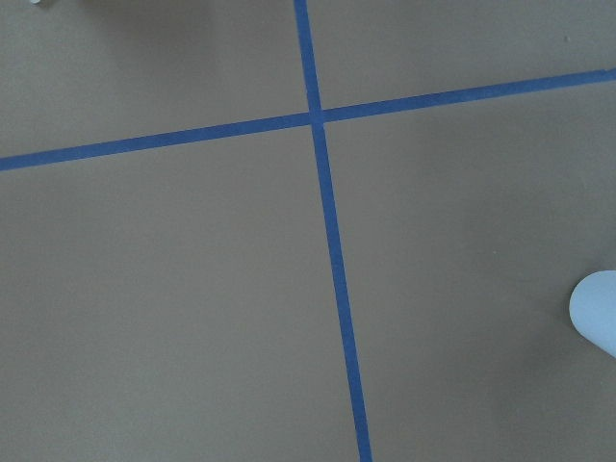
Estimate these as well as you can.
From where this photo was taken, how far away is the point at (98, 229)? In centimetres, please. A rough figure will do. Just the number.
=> 35
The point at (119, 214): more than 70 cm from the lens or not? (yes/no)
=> no
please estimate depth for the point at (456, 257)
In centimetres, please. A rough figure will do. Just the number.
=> 36
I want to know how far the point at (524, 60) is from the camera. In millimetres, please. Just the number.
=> 353
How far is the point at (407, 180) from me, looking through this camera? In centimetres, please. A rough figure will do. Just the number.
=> 35
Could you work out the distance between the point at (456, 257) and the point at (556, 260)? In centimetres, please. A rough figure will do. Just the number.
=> 8
